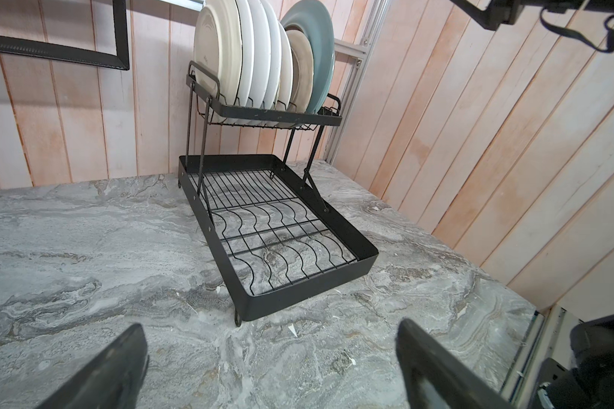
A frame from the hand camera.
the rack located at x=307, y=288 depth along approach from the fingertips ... 22.5 cm
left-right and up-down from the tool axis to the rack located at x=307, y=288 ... right 6.1 cm, down 21.3 cm
